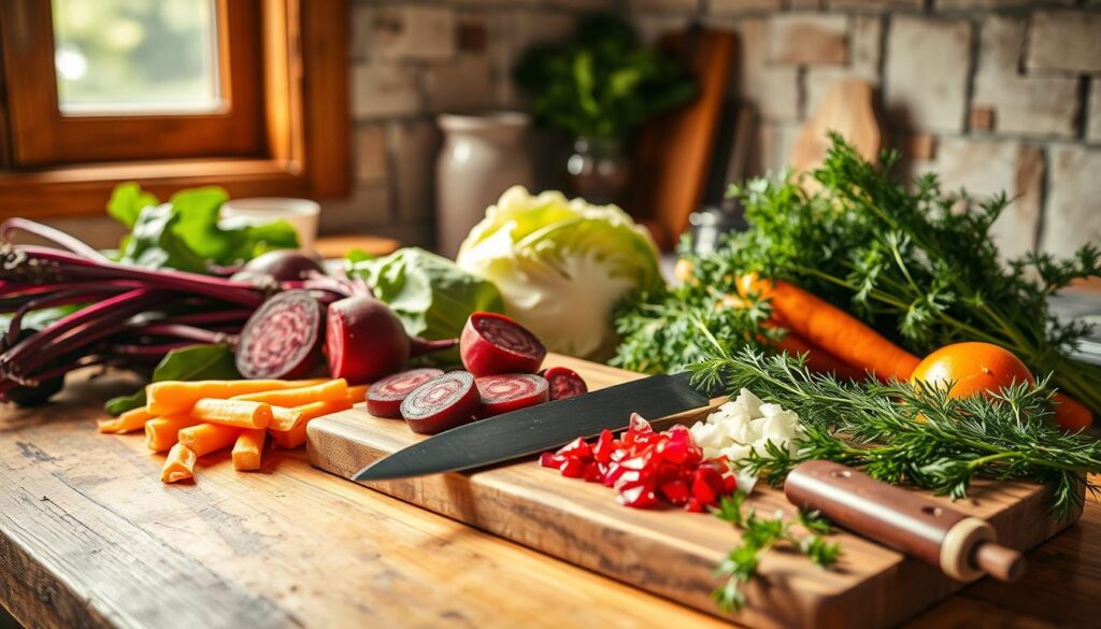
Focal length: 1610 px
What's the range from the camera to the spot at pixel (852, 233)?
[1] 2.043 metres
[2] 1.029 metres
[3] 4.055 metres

2

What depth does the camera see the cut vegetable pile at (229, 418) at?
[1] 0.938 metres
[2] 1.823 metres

1

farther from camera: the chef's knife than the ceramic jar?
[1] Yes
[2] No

2

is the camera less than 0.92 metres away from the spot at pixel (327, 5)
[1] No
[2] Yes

1

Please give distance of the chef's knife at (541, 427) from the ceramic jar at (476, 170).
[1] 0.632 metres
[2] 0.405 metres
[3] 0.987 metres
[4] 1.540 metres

3

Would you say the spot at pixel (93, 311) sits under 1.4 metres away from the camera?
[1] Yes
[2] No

1

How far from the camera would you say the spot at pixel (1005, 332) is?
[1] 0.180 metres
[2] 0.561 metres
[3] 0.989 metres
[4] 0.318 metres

3

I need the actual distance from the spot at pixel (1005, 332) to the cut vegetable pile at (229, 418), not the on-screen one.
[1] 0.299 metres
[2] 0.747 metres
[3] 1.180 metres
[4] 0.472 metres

4

